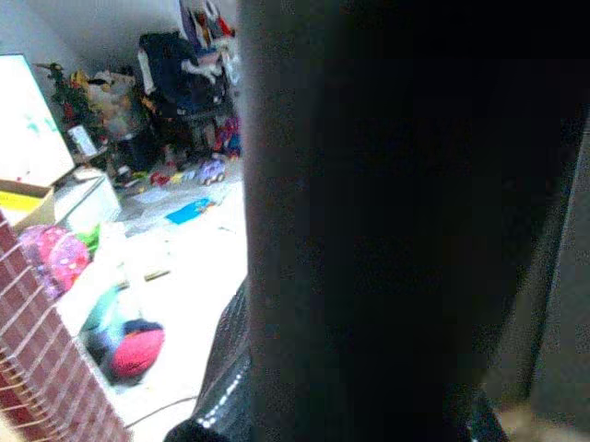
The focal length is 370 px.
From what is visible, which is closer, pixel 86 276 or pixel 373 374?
pixel 373 374

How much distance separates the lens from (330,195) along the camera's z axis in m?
0.067

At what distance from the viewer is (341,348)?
0.074 meters

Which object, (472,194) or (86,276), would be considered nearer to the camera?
(472,194)

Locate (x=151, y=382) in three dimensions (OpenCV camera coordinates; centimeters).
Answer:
(-43.1, 49.8, 113.5)

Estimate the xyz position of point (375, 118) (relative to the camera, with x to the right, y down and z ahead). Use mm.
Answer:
(14, -18, 66)

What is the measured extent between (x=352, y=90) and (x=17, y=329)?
32.57 inches

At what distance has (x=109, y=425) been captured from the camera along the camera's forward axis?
35.72 inches

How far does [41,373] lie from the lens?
0.717m

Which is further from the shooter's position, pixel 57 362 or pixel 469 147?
pixel 57 362

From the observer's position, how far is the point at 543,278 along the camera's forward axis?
72.3cm

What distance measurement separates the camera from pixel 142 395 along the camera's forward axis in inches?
43.32

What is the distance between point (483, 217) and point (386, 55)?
35 mm

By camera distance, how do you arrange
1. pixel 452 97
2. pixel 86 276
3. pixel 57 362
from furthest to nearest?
1. pixel 86 276
2. pixel 57 362
3. pixel 452 97

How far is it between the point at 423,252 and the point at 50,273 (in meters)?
1.067

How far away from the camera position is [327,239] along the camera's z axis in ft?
0.226

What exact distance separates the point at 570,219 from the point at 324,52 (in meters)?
0.754

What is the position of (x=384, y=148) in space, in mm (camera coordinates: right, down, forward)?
(16, -13, 67)

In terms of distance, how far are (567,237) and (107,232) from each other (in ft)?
3.965

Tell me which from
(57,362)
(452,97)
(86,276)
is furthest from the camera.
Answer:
(86,276)

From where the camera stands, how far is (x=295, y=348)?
7.8 cm

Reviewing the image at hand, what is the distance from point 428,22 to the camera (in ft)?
0.207

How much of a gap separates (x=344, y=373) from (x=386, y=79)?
0.057 m
